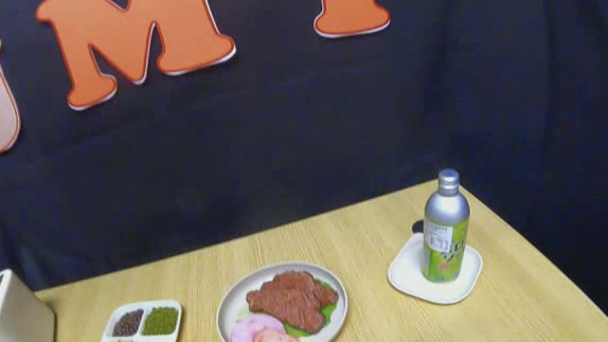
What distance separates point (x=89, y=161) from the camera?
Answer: The camera is 0.677 metres from point (x=89, y=161).
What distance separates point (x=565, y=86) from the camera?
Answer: The camera is 0.645 metres from point (x=565, y=86).
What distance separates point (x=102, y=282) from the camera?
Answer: The camera is 0.682 metres from point (x=102, y=282).
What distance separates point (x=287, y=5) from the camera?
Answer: The camera is 0.600 metres from point (x=287, y=5).
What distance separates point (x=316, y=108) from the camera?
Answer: The camera is 0.713 metres from point (x=316, y=108).
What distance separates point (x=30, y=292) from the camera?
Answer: The camera is 0.508 metres from point (x=30, y=292).
